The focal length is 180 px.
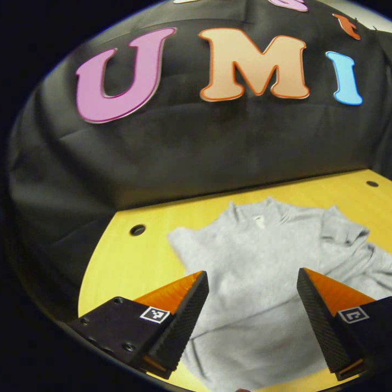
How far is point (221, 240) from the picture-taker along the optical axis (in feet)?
1.184

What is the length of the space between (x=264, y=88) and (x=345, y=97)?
0.300 meters

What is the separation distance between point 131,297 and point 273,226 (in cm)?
35.4

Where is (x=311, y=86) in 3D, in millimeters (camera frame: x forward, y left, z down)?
(323, -289, -374)

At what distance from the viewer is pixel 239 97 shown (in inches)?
14.72

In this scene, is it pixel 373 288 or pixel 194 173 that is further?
pixel 194 173

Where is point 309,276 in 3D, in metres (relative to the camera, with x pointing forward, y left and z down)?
(0.098, -0.081, 0.072)

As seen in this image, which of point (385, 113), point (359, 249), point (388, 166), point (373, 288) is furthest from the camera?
point (388, 166)

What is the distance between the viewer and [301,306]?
0.178 meters

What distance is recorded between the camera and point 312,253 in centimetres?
25.9

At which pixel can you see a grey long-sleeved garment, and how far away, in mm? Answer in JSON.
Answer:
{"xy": [260, 272], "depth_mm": 267}

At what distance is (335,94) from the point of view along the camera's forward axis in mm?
324

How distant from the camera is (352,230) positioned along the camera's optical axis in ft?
0.825

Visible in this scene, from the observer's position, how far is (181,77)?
0.342 m

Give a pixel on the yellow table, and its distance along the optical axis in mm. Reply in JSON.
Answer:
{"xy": [135, 266], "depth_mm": 346}

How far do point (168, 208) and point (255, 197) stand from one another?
27.2cm

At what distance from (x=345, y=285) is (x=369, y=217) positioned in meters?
0.385

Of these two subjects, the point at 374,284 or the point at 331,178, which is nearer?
the point at 374,284

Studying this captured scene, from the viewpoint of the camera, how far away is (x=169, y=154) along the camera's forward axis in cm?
47.0
